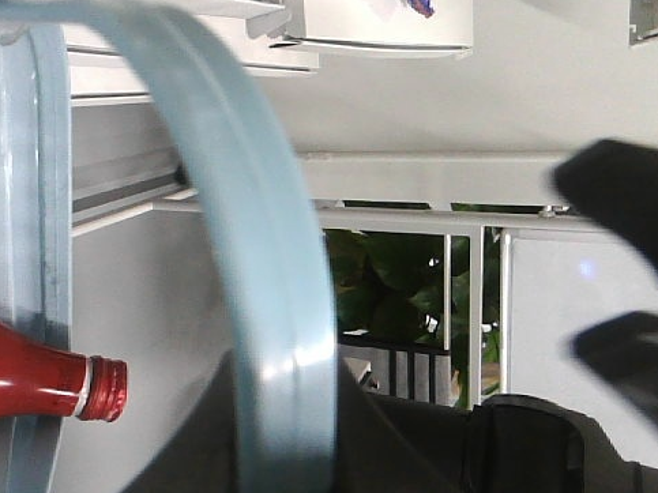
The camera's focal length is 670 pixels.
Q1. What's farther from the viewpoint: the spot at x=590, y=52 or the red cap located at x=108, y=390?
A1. The spot at x=590, y=52, I'd say.

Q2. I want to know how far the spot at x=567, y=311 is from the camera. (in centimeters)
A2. Maybe 119.3 centimeters.

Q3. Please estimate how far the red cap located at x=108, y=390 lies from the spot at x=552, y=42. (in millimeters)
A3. Roughly 1318 millimeters.

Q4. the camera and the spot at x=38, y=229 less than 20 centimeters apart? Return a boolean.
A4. False

